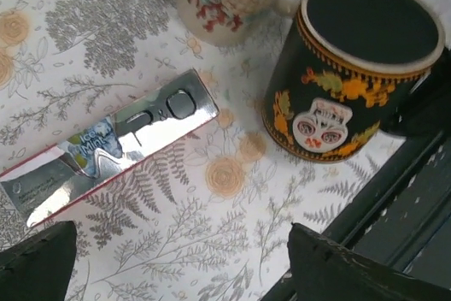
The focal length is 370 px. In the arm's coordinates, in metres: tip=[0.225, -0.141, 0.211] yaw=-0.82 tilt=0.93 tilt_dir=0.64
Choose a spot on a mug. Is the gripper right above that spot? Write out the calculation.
Mug: pixel (365, 39)
Going straight down, the gripper lands at: (149, 213)
Gap right in the picture ≈ 0.136 m
Gap up in the picture ≈ 0.121 m
Picture right, in the arm's axes = (cos(yaw), sin(yaw)) = (cos(-0.82), sin(-0.82)) = (0.682, -0.731)
Picture up, in the arm's axes = (-sin(yaw), cos(yaw)) = (0.731, 0.682)
Move = gap right * picture right + gap up * picture up = 0.136 * (0.682, -0.731) + 0.121 * (0.731, 0.682) = (0.181, -0.017) m
Goal = tip + move = (0.225, -0.141) + (0.181, -0.017) = (0.406, -0.158) m
Length of the move = sqrt(0.181^2 + (-0.017)^2) = 0.182 m
Lined up (within 0.02 m)? 0.182 >= 0.02, so no
